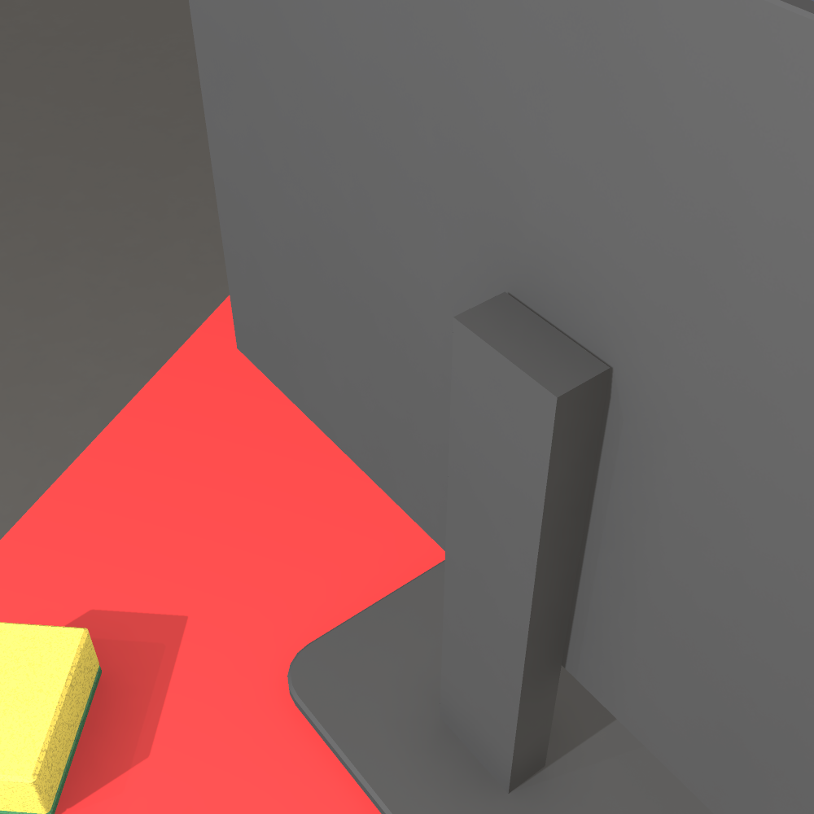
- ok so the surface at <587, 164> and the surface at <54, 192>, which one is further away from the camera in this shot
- the surface at <54, 192>
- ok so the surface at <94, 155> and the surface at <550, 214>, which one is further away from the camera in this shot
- the surface at <94, 155>
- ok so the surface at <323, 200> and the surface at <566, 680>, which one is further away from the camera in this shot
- the surface at <566, 680>
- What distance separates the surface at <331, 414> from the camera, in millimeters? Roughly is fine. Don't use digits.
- five hundred ninety-nine millimetres
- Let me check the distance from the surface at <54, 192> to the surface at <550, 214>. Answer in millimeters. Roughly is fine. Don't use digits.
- two thousand two hundred forty millimetres
